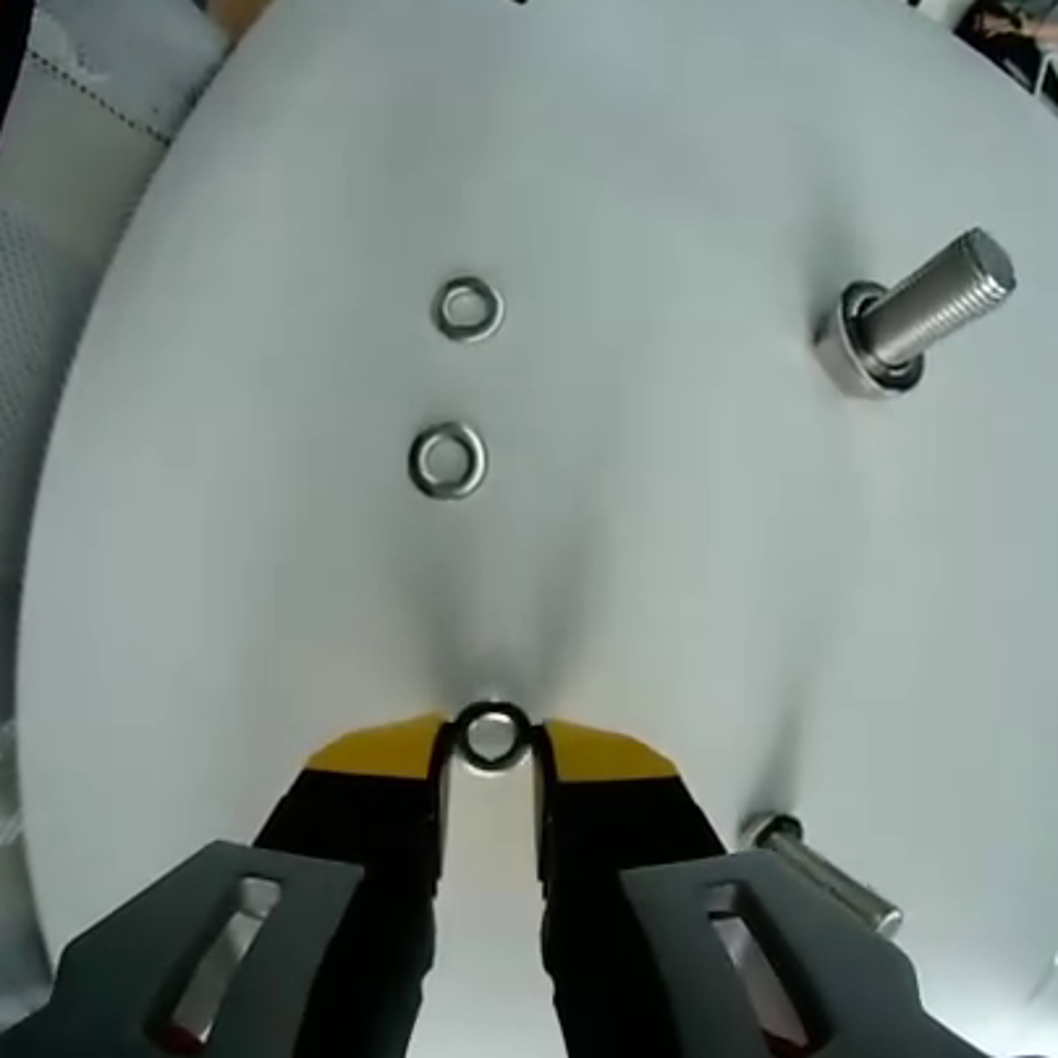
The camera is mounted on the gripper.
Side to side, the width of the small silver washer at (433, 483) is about 0.019m.
